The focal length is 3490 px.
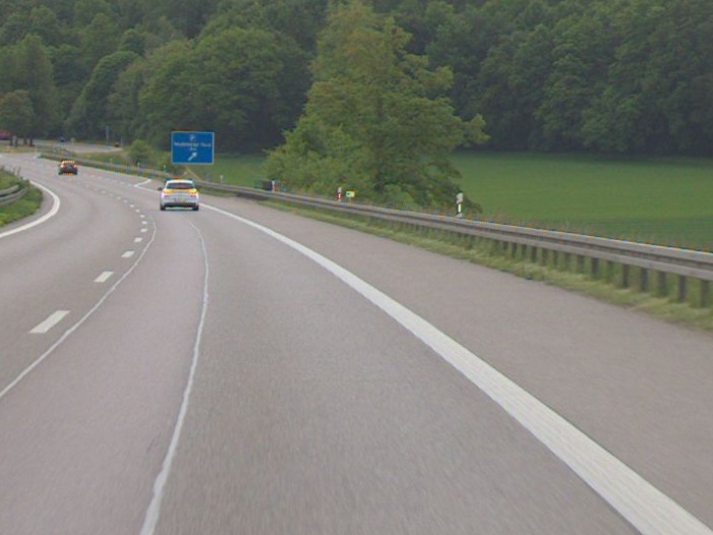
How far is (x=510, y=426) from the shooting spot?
2095 centimetres

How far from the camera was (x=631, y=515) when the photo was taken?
1560 centimetres

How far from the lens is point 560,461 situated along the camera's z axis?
60.9 feet

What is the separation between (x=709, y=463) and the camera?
728 inches

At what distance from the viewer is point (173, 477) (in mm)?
17337

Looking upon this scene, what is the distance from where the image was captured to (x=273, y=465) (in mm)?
18151

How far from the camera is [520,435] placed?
66.5 ft

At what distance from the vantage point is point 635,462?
18561mm
